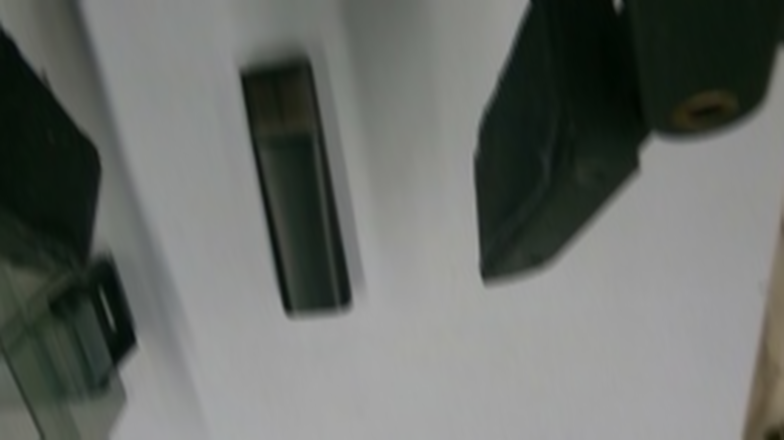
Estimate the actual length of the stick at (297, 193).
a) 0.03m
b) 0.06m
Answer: b
